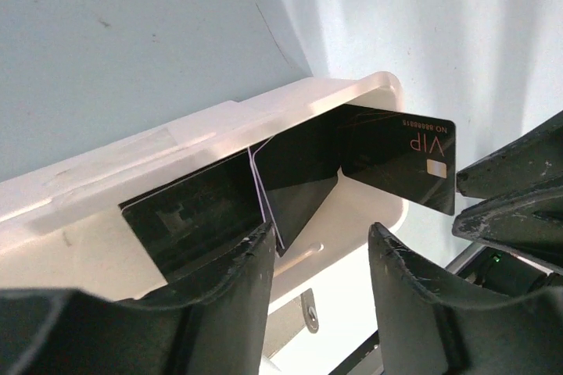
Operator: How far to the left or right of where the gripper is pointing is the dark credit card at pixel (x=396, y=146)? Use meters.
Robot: 0.039 meters right
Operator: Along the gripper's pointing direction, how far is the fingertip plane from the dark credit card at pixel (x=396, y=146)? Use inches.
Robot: 1.9 inches
